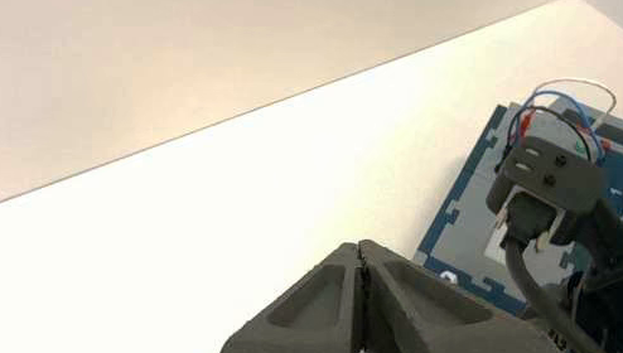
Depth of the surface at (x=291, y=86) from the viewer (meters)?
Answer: about 0.647 meters
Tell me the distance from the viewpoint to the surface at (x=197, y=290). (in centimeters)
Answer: about 50.2 centimeters
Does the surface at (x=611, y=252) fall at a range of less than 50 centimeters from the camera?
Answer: yes
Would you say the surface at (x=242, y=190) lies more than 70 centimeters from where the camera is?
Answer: no
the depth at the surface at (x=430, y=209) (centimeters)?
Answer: about 56.6 centimeters
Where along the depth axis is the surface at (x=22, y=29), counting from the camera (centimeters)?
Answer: about 44.2 centimeters
